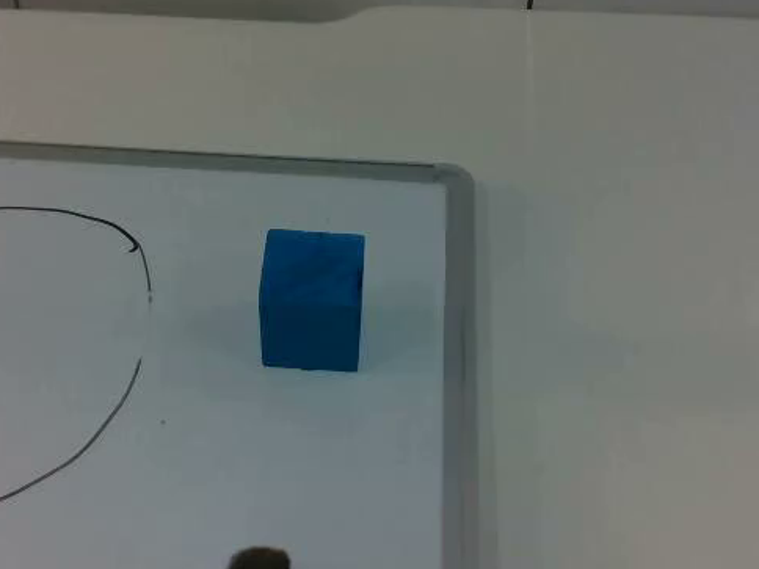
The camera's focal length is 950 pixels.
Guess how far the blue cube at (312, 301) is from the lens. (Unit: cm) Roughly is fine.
44 cm.

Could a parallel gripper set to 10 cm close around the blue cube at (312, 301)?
Yes.

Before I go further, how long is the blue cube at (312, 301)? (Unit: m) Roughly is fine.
0.07 m.

